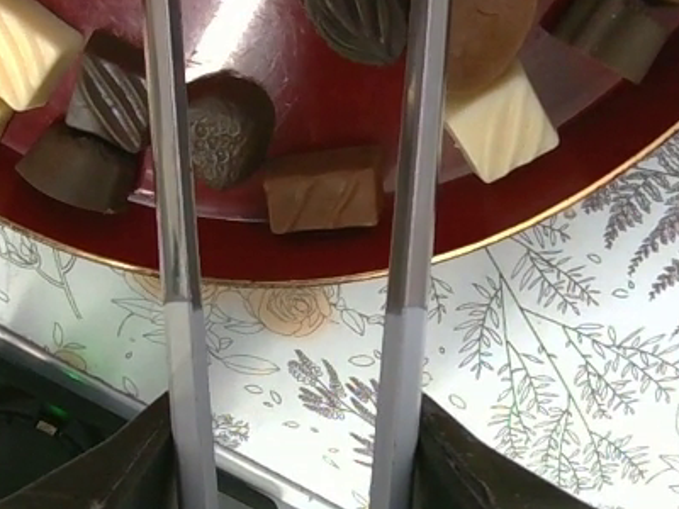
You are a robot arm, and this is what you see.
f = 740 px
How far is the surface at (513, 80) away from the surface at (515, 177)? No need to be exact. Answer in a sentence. The distance separating the surface at (513, 80) and the surface at (515, 177) is roughly 3cm.
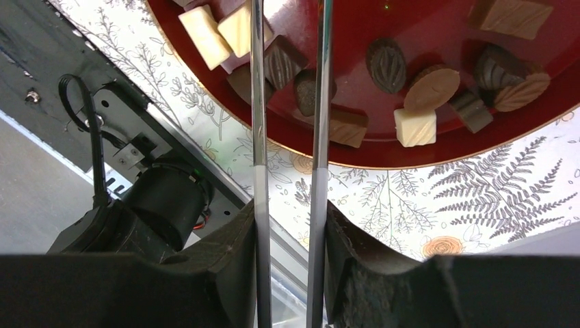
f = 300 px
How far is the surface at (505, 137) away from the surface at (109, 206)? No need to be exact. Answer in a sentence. The distance separating the surface at (505, 137) and the surface at (109, 206) is roughly 26cm.
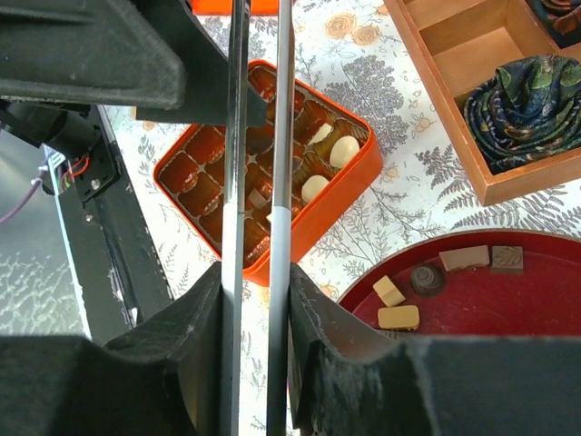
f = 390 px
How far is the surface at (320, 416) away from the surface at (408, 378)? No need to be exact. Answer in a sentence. The distance separating the surface at (320, 416) and the surface at (408, 378) is roughly 4cm.
